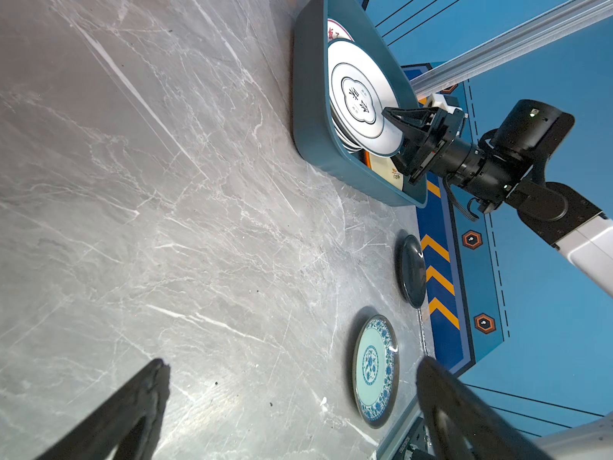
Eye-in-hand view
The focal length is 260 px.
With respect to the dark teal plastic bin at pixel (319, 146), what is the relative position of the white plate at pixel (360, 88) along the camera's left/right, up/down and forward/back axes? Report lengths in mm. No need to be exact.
right: 79, then up: 121, then forward: 111
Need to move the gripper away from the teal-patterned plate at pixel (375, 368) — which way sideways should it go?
left
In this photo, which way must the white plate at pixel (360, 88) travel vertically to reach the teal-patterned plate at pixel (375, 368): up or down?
down
